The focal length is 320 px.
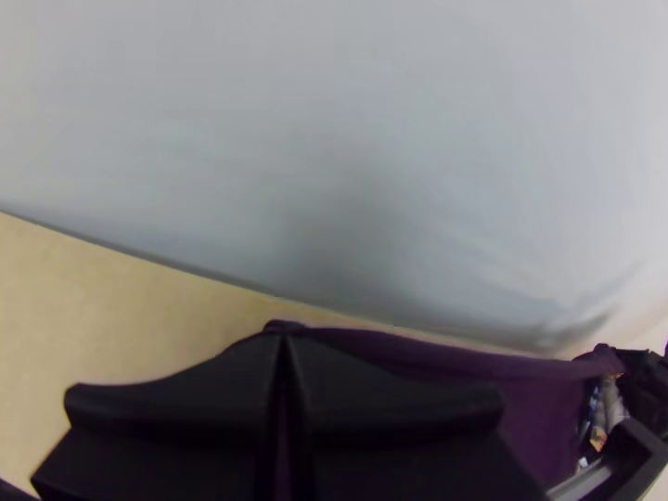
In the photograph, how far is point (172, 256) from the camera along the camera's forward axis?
0.226m

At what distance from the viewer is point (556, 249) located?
0.914 feet

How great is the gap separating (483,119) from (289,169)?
0.119m

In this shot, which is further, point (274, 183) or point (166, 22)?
point (274, 183)

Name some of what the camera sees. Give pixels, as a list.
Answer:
- shirt (435, 357)

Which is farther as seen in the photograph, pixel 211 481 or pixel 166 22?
pixel 166 22

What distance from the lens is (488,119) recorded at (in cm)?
15.9

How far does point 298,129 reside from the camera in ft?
0.521

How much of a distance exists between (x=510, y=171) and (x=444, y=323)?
0.756 ft

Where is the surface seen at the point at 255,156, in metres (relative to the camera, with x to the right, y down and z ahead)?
(-0.042, -0.053, 0.169)

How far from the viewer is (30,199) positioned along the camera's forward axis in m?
0.155

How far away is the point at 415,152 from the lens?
178 mm

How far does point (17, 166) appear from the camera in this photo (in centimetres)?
13.1

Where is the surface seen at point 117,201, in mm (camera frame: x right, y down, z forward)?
(-144, -34, 178)

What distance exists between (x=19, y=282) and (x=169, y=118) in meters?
0.158

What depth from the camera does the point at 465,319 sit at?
377 millimetres

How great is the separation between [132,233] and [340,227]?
0.506ft

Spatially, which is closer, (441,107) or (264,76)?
(264,76)
